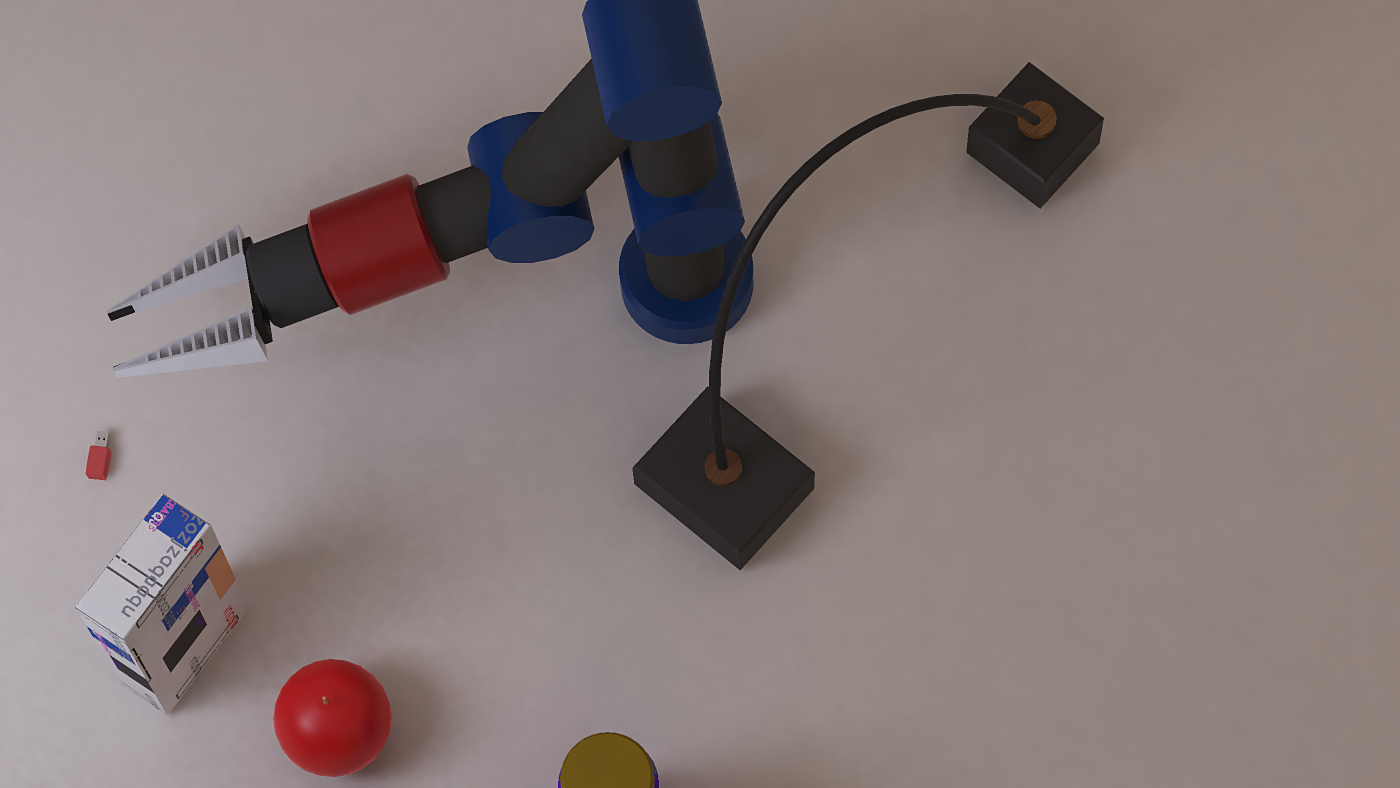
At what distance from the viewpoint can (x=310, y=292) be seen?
2410 millimetres

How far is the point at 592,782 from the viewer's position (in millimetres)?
2307

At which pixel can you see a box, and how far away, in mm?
(163, 604), 2324 mm

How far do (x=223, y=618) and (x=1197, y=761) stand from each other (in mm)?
649

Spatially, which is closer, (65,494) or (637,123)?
(637,123)

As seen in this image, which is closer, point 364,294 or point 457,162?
point 364,294

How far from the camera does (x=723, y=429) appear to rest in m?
2.478

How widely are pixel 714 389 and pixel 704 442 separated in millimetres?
107

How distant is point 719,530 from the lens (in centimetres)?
245.2

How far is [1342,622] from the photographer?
8.061 feet

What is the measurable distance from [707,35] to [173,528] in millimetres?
566

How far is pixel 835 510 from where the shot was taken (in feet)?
8.183

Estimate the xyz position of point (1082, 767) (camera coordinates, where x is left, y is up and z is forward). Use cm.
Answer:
(-25.1, -24.5, 242.6)

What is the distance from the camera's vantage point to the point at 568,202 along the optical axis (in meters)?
2.385

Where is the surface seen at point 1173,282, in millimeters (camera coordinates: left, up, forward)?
(-326, 77, 2547)

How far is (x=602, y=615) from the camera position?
2.472m

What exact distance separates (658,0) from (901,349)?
1.399 feet

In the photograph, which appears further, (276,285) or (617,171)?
(617,171)
